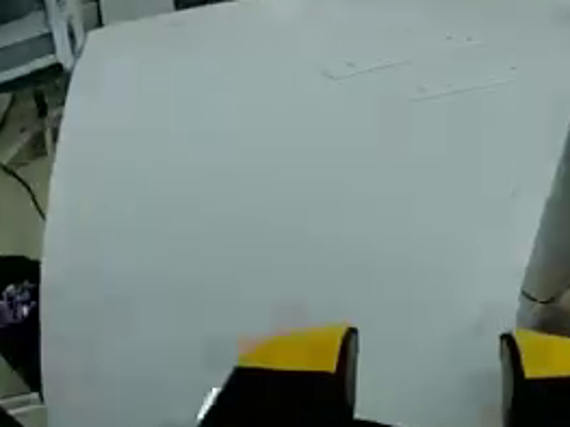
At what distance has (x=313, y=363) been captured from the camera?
9.7cm

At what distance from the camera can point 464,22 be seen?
839 millimetres

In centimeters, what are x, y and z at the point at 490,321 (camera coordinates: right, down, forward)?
(14.3, 8.4, 30.4)

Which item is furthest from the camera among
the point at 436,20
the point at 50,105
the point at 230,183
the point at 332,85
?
the point at 50,105

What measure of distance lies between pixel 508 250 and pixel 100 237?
0.38 meters

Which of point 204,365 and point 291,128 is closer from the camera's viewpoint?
point 204,365

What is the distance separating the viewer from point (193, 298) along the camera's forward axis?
36.2 cm

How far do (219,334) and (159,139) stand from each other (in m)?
0.30

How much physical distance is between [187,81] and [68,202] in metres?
0.30

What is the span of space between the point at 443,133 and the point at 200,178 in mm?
282

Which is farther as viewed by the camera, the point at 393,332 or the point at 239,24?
the point at 239,24

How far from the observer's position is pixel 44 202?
1772 mm

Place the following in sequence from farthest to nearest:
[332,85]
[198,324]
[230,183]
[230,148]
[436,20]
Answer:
1. [436,20]
2. [332,85]
3. [230,148]
4. [230,183]
5. [198,324]

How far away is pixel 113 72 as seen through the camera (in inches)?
29.56

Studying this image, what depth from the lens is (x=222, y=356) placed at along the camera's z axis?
31.8 cm

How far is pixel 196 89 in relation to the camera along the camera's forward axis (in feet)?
2.16

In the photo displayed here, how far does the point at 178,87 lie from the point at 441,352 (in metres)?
0.54

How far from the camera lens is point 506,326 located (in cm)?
30.0

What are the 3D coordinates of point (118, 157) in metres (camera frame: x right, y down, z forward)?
(-0.207, -0.059, 0.533)

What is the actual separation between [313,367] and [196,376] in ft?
0.78

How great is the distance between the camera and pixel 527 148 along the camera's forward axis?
18.31 inches

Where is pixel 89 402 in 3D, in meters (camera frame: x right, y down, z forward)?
(-0.150, 0.139, 0.293)

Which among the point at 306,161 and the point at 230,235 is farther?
the point at 306,161
